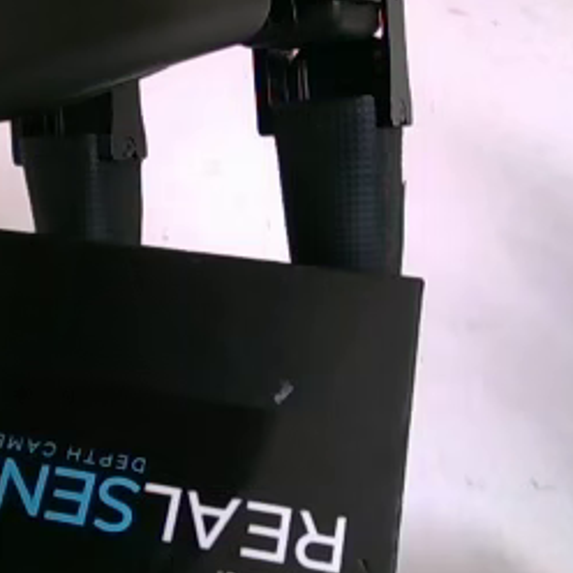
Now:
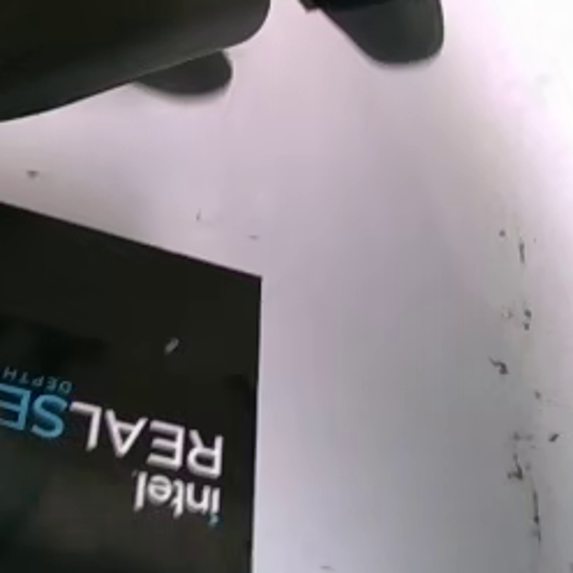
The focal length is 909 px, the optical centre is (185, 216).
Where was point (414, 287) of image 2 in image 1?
out of view
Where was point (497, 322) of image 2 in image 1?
out of view
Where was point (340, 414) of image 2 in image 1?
out of view
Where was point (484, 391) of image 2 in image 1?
out of view
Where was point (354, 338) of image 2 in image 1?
out of view
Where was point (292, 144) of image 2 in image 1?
out of view
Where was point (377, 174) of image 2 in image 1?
out of view
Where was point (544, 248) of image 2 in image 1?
out of view
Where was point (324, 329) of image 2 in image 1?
out of view
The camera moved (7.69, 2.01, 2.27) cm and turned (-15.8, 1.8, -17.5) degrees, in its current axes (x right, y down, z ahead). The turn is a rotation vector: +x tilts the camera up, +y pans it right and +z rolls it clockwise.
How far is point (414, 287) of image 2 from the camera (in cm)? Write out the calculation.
Same point in image 1: out of view, so can't triangulate
Depth by eye ≈ 23.4 cm
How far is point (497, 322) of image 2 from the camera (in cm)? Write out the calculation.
Same point in image 1: out of view, so can't triangulate
Depth by eye ≈ 23.7 cm
